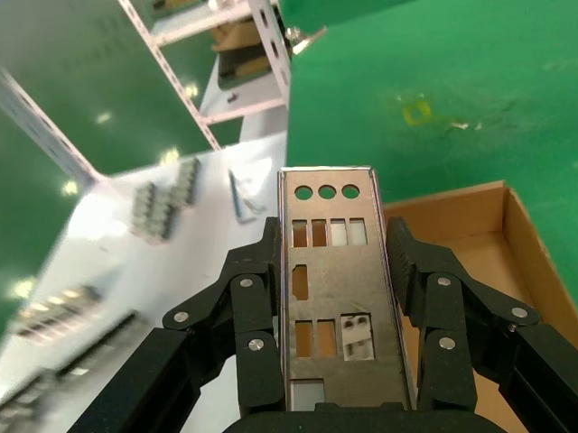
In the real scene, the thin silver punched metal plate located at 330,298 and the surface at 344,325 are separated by 0.5 in, point to point.
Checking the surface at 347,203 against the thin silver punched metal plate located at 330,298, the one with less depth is the thin silver punched metal plate located at 330,298.
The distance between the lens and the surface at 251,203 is 24.7 in.
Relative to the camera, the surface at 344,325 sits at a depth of 5.6 in.
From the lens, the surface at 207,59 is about 95.9 in away.
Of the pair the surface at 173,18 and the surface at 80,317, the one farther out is the surface at 173,18.
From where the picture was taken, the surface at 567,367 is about 3.4 in away.
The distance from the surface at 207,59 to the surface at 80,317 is 85.2 in.
